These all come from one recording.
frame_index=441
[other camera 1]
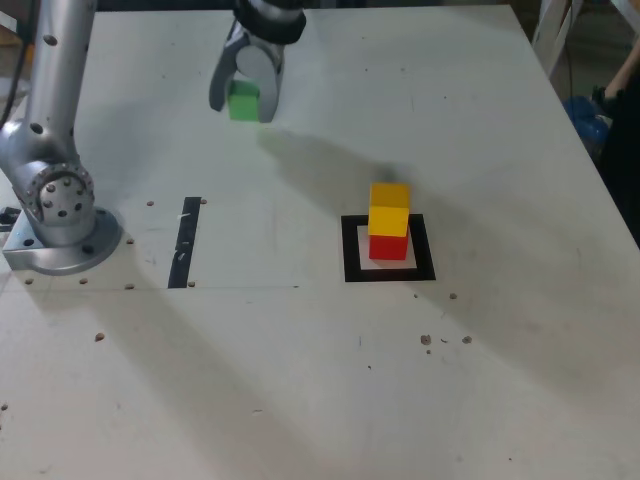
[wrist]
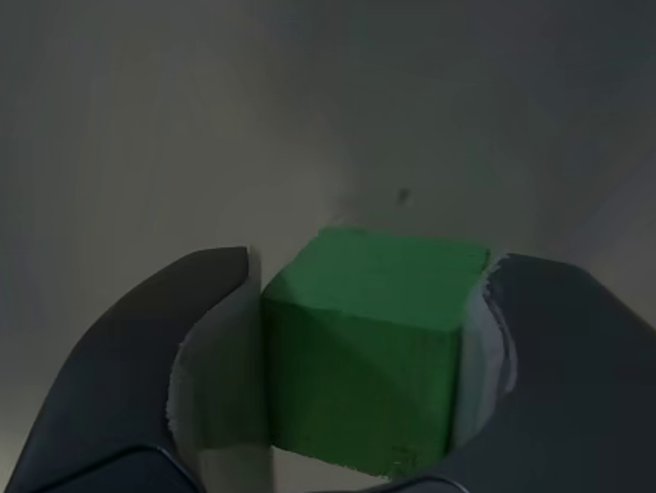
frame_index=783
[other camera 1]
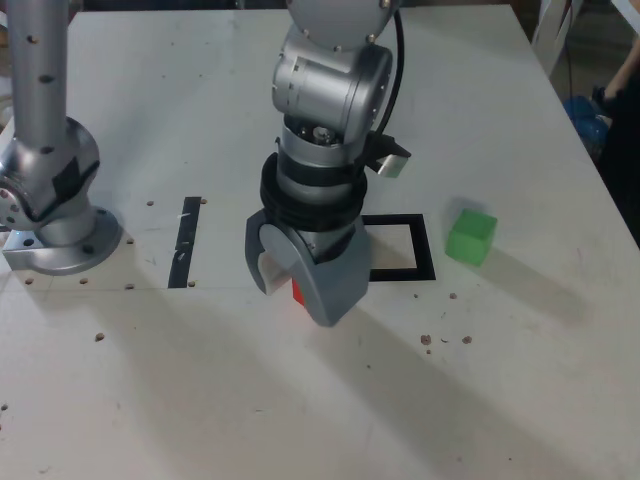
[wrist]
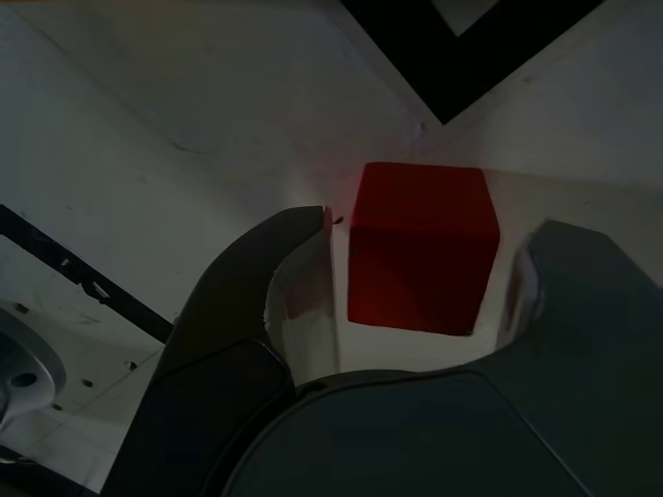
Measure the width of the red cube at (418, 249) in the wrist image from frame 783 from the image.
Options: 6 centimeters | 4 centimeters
4 centimeters
